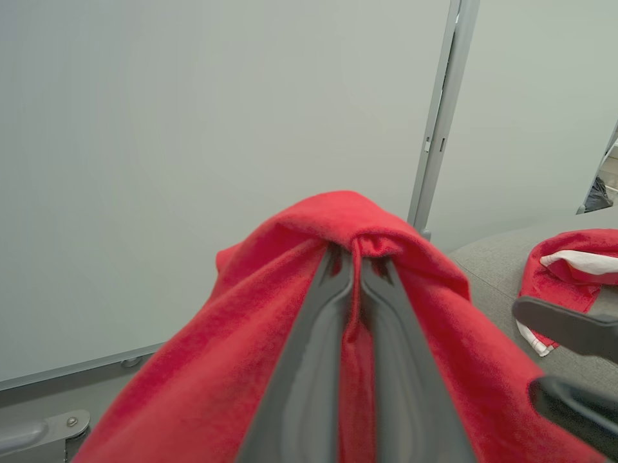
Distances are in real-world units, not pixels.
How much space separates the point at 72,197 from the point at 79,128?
4.12 inches

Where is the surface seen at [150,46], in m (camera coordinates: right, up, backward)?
(-0.221, 0.259, -0.450)

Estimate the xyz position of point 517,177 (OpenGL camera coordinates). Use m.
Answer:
(0.703, 0.181, -0.975)

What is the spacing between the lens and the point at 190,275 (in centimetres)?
63.8

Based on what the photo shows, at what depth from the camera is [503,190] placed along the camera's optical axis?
97.1 cm

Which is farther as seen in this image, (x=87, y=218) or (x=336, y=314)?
(x=87, y=218)

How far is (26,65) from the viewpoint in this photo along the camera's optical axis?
409mm

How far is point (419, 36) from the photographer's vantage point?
0.62m

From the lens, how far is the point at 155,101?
486 mm

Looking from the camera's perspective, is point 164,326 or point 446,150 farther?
point 446,150

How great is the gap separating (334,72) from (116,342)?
655mm

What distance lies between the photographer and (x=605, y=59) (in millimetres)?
916

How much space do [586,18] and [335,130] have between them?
897mm

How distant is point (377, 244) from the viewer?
0.302 feet

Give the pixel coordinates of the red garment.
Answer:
(224, 360)

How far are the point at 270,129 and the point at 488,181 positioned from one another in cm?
71.4

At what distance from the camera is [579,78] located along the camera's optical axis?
2.946 ft

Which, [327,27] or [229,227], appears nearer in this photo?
[327,27]
